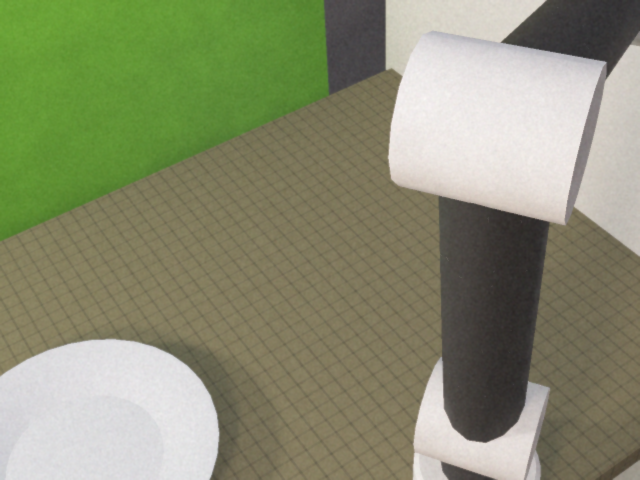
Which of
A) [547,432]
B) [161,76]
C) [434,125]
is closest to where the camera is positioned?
[434,125]

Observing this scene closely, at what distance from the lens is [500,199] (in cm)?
43.4

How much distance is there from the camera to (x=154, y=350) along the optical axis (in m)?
0.873

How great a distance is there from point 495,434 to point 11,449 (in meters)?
0.429

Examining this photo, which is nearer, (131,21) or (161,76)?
(131,21)

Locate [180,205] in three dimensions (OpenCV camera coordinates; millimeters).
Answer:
(-156, -39, 1046)

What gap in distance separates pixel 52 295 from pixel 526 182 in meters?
0.659

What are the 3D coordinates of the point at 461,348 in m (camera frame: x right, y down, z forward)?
(0.088, 0.067, 0.581)

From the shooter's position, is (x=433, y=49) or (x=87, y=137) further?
(x=87, y=137)

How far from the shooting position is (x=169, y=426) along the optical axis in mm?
831

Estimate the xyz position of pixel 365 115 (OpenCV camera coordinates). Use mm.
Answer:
(56, -152, 1144)

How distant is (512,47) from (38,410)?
0.592 metres

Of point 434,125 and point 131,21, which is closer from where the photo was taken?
point 434,125

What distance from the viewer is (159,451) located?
81.7cm

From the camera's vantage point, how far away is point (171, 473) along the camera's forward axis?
79.6cm

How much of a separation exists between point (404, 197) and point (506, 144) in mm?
623

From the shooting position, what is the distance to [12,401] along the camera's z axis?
2.792 ft

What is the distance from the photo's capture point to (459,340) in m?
0.575

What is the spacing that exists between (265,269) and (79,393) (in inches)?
8.89

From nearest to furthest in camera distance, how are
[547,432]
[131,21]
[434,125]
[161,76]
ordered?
[434,125] < [547,432] < [131,21] < [161,76]

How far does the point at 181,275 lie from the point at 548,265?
14.83 inches

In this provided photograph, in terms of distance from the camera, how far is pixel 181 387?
0.848 m

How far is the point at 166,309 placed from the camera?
0.938 meters
